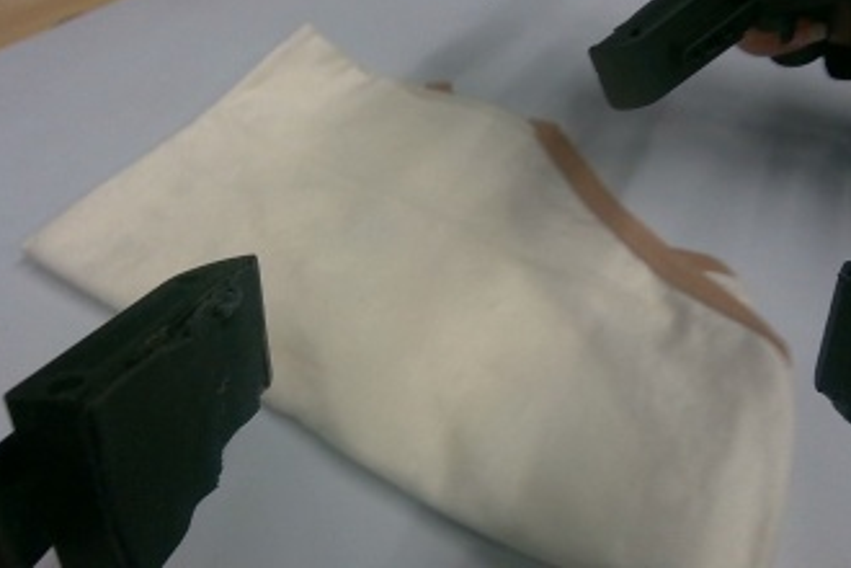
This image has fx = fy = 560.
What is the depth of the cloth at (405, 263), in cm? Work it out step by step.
Physical size ≈ 22.6 cm
Edges: (186, 127), (782, 497)
Size in pixels = √((782 − 186)² + (497 − 127)²) = 702 px
Distance from the camera = focal length × physical size / size in pixels = 560 × 22.6 / 702 = 18.0 cm
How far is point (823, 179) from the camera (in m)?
0.26
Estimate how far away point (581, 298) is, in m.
0.18
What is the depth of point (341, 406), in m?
0.15
